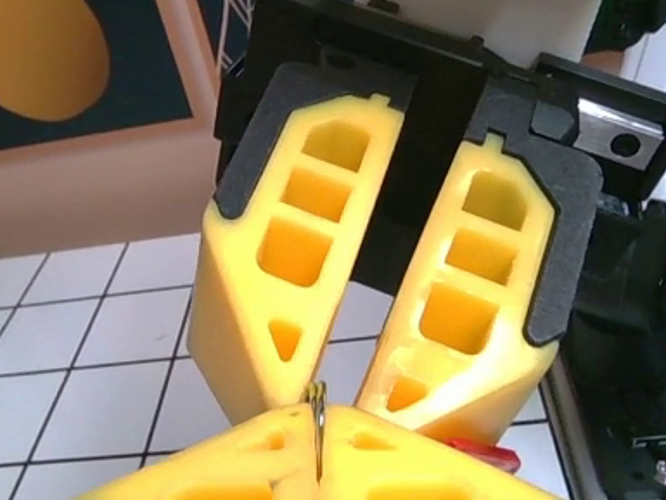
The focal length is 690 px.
- So how far away from us is point (x=618, y=175) in this picture? No need to be exact.
- 15 centimetres
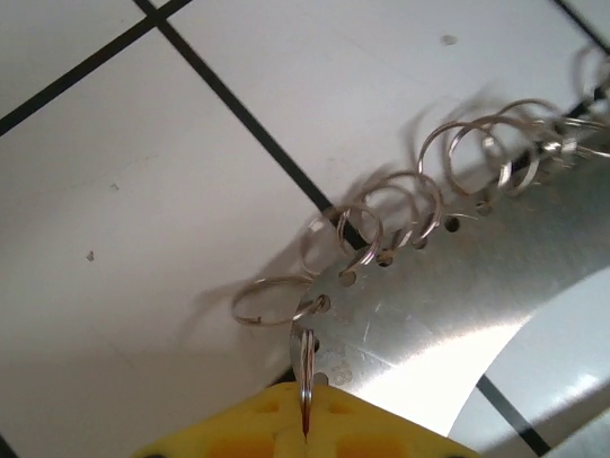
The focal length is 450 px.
- So how far away from us is point (x=175, y=132) in this picture? No need to be exact.
- 12 centimetres
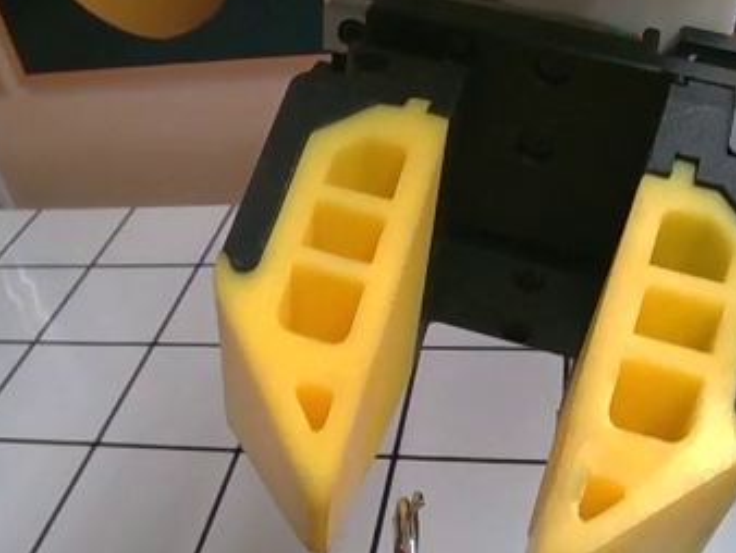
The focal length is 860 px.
- So how far away from us is point (x=153, y=347) in this picture? No need to be exact.
- 64 centimetres
